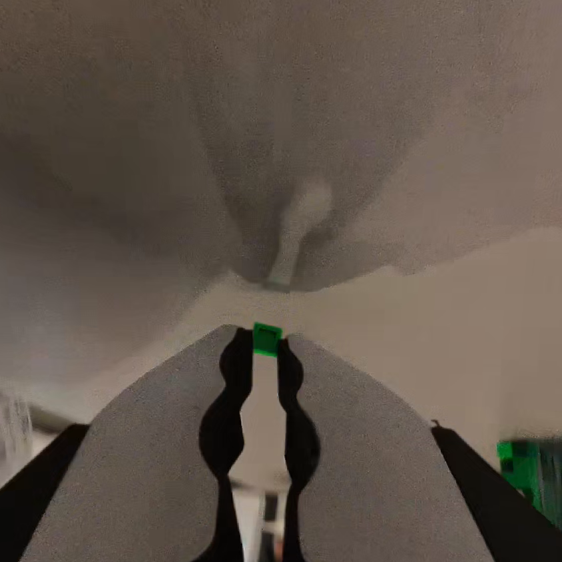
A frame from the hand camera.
Which of the spot at (168, 283) and the spot at (66, 25) is the camera farther from?
Answer: the spot at (168, 283)
Which of the spot at (532, 170) and the spot at (475, 423) is the camera farther from?
Answer: the spot at (475, 423)
Guess how far the spot at (395, 80) is from the lens. I need it in metres.
Answer: 0.086 metres
The spot at (164, 12) is how far from the camera, in metres?
Answer: 0.080 metres
